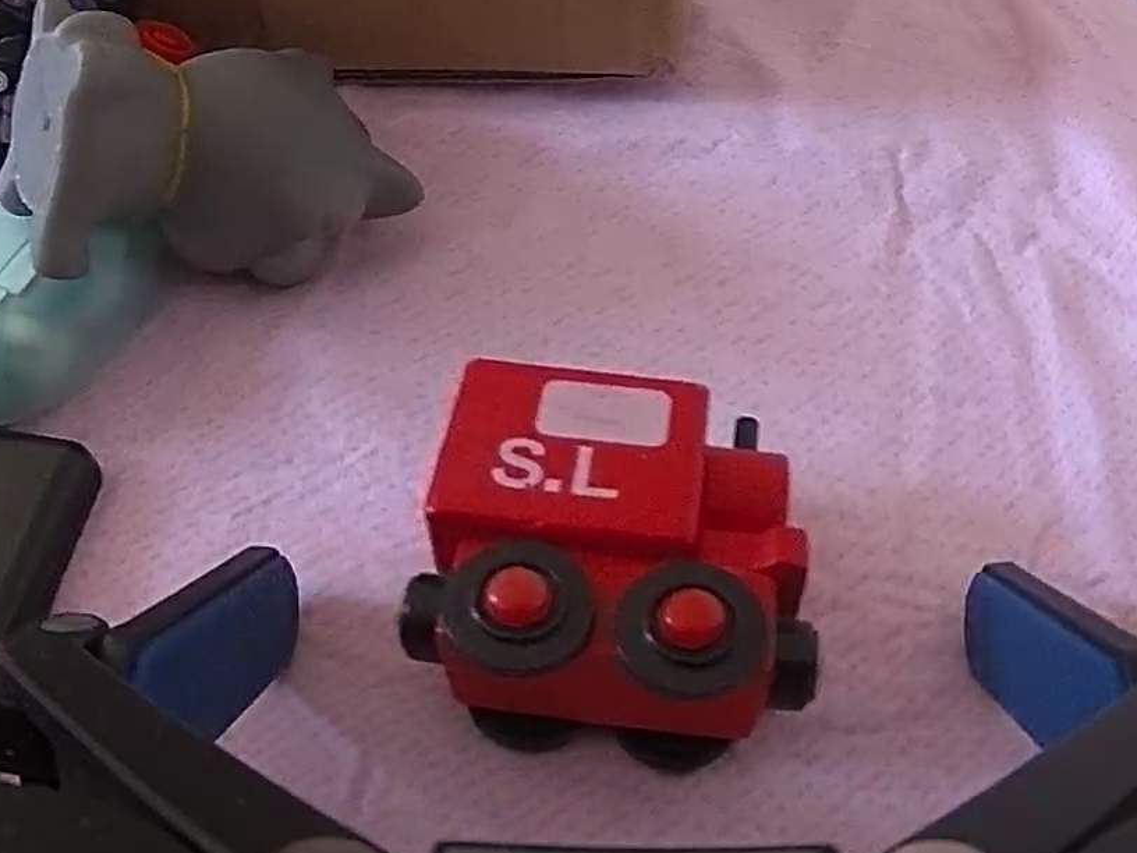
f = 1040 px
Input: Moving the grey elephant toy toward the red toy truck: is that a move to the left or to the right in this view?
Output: right
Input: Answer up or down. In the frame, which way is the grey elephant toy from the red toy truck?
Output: up
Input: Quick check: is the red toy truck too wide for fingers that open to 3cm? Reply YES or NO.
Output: YES
